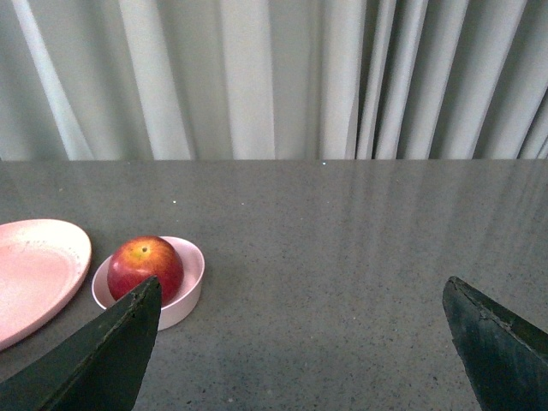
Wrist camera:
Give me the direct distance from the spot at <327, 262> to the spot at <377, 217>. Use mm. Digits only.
143
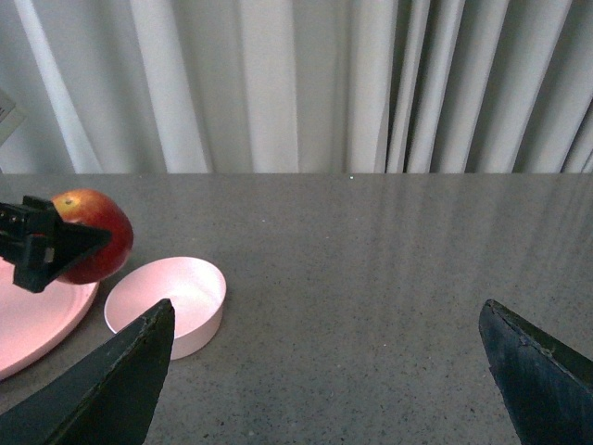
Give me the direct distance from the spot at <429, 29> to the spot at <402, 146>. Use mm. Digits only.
199
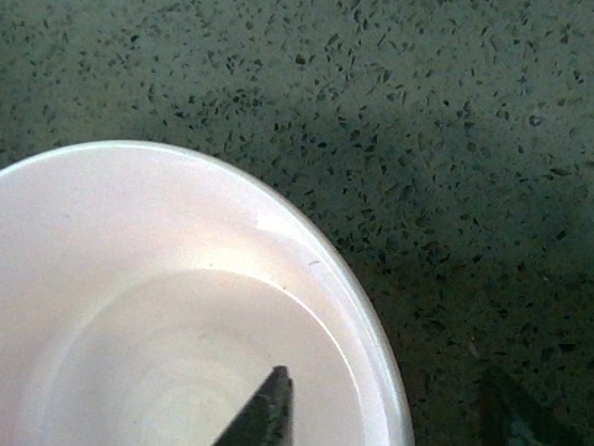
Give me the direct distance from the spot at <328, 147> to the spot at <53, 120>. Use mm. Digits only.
87
